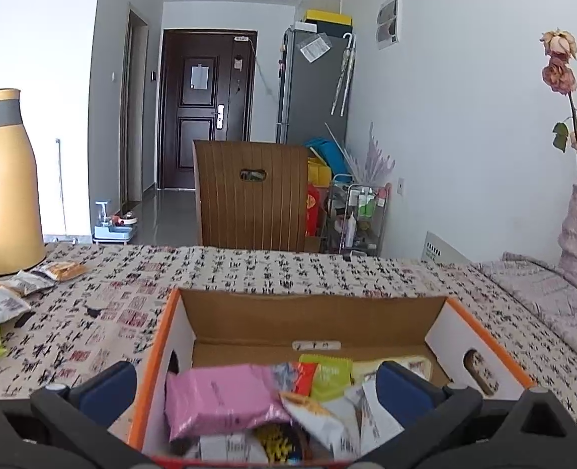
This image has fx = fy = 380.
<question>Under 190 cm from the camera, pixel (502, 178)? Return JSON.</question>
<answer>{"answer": true}</answer>
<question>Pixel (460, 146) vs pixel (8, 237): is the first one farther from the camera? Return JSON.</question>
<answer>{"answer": true}</answer>
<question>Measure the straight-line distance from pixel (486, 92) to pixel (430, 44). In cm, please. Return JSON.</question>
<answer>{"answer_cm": 56.7}</answer>
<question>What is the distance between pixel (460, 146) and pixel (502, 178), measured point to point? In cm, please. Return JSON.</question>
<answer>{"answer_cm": 32.2}</answer>
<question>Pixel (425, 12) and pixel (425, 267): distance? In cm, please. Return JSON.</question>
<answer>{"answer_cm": 157.3}</answer>
